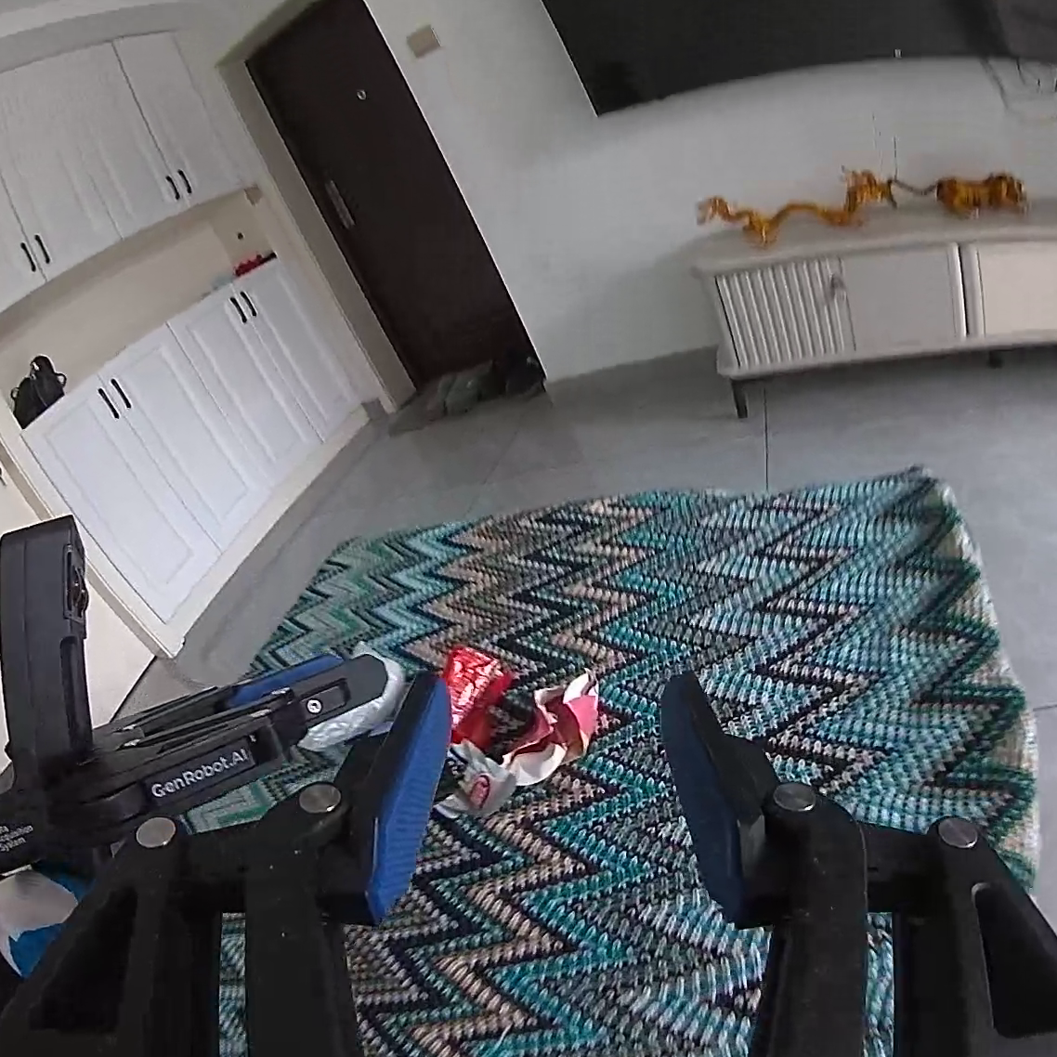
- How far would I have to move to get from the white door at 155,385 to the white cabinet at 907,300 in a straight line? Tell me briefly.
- Roughly 2.282 m in a straight line.
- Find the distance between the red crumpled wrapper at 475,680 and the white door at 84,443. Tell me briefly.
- Best guess: 1.853 m.
